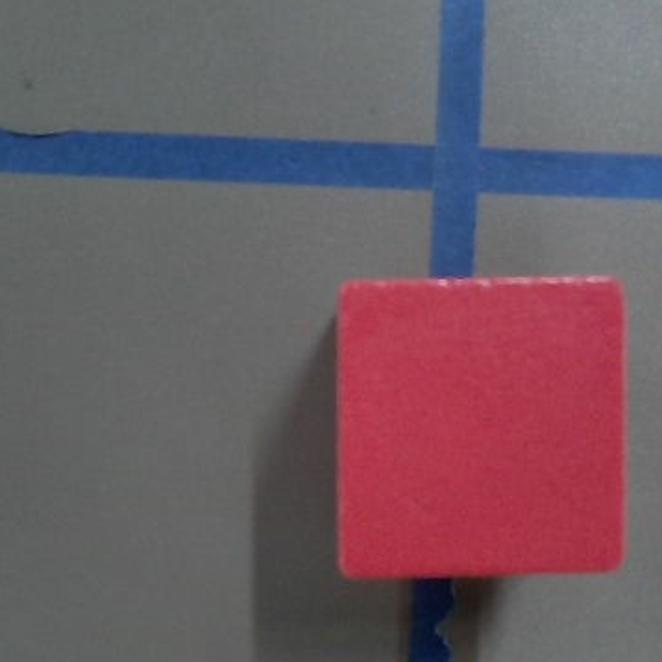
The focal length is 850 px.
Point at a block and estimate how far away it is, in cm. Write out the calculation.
Location: (479, 385)
Endpoints: (481, 280), (481, 574)
Span in the image = 574 - 280 = 294 px
Physical span ≈ 5.0 cm
Depth = focal length * physical span / span in the image = 850 * 5.0 / 294 = 14.5 cm
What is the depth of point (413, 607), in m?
0.20
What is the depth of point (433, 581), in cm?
19.6
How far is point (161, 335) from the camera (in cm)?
19.4
